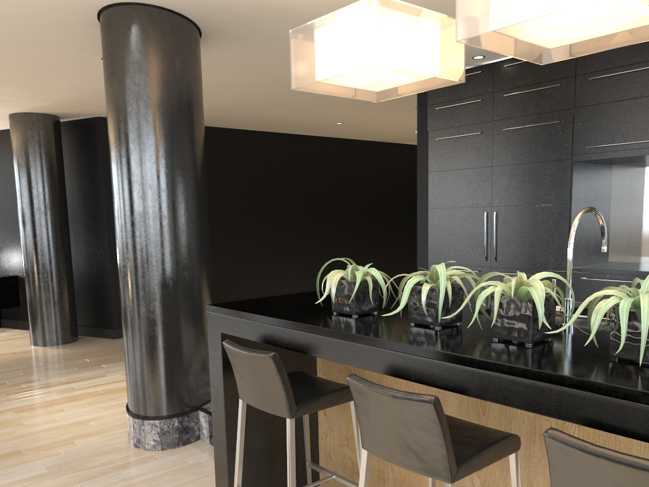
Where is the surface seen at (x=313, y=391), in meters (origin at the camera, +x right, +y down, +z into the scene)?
(-0.05, 0.63, 2.47)

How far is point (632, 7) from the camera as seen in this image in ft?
6.06

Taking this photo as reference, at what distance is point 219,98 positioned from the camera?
20.9 feet

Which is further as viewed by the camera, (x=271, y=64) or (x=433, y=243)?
(x=433, y=243)

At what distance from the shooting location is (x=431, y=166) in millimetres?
5694

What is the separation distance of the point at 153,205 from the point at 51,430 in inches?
73.7

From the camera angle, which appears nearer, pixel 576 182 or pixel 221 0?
pixel 221 0

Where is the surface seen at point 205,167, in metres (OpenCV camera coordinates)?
(-0.82, -0.52, 4.12)

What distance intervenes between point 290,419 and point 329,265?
7441 mm

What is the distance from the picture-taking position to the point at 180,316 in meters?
3.77

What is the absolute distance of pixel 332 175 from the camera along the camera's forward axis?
31.9ft

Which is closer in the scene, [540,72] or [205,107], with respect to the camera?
[540,72]

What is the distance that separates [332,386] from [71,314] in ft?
18.6

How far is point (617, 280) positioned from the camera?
172 inches

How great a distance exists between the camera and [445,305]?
83.4 inches

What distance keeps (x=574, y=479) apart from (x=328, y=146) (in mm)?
8572

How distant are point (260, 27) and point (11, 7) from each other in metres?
1.50

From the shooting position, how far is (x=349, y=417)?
2948 mm

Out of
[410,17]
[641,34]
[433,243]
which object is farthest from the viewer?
[433,243]

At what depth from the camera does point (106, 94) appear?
3764mm

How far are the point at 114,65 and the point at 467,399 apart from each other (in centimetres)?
280

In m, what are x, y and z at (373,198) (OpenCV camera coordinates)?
(0.84, -0.77, 10.34)

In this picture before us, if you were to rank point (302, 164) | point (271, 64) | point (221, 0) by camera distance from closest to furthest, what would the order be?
point (221, 0) → point (271, 64) → point (302, 164)
